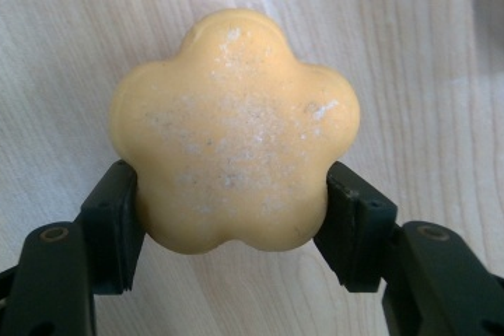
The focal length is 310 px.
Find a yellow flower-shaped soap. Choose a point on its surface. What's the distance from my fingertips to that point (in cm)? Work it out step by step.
Where the fingertips would meet: pixel (232, 185), depth ~ 11.2 cm
Yellow flower-shaped soap: pixel (234, 118), depth ~ 6.9 cm
Ahead = object depth - fingertip depth = 6.9 - 11.2 = -4.3 cm
Right of the fingertips ~ -0.3 cm
Down from the fingertips ~ -1.8 cm
Distance = sqrt(ahead**2 + right**2 + down**2) = sqrt((-4.3)**2 + (-0.3)**2 + (-1.8)**2) = 4.7 cm
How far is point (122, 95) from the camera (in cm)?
7.0
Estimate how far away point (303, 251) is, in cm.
13.1
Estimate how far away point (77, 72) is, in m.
0.107
